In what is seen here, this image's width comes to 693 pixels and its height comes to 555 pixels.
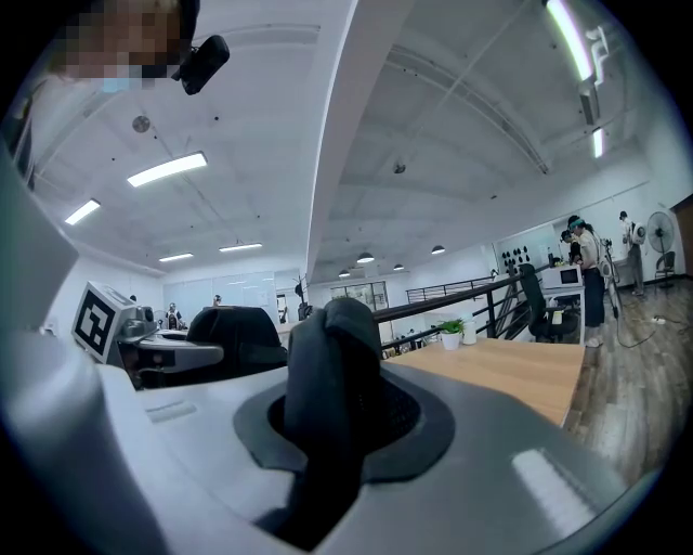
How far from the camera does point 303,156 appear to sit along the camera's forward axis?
8.602ft

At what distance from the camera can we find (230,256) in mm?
5131

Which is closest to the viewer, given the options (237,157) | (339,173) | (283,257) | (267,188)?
(339,173)

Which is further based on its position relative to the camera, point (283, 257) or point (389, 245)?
point (389, 245)

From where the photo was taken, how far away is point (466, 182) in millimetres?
3672

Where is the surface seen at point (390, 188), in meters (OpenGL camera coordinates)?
(1.137, 2.328, -3.895)

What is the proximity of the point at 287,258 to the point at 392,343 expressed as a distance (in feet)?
17.381

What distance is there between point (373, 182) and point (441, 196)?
2441 mm

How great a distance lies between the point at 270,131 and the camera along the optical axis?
6.329 ft

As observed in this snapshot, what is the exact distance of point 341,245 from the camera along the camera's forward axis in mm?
6412

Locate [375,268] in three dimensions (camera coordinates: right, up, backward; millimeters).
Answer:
(1273, 398, -7254)

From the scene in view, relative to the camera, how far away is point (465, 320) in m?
0.802

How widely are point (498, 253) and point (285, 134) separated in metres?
7.888

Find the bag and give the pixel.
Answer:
[233,331]

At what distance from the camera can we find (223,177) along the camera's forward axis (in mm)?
2559

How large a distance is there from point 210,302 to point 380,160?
21.432 feet

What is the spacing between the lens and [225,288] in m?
4.895

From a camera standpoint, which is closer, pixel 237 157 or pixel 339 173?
pixel 339 173
